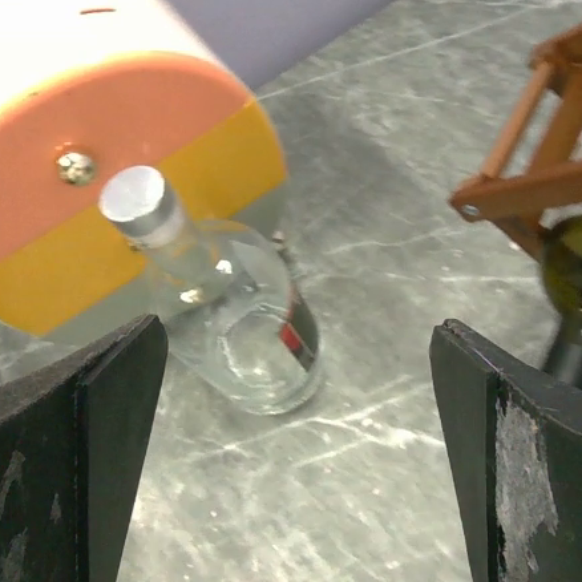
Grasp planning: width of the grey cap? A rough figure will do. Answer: 0.04 m
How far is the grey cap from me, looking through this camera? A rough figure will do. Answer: 0.27 m
